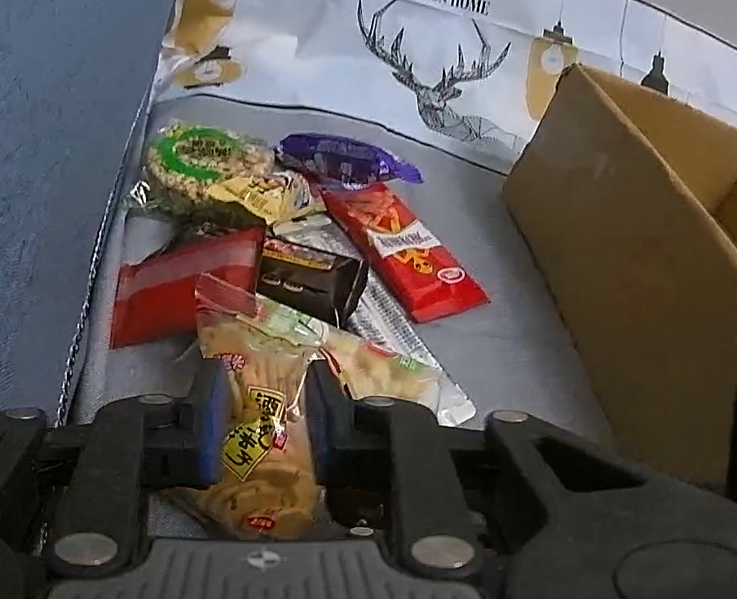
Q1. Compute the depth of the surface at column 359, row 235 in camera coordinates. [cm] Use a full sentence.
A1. In this image, the depth of the surface at column 359, row 235 is roughly 38.8 cm.

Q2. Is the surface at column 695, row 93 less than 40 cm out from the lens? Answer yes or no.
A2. no

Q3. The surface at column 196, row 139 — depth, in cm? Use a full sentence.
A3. The distance from the camera to the surface at column 196, row 139 is 37.5 cm.

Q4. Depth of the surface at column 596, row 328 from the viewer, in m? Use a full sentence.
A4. The distance between the lens and the surface at column 596, row 328 is 0.377 m.

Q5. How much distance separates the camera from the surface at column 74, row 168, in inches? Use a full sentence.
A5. The surface at column 74, row 168 lies at roughly 7.1 in from the camera.

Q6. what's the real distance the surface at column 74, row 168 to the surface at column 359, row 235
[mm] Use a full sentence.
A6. The direct distance between the surface at column 74, row 168 and the surface at column 359, row 235 works out to 226 mm.

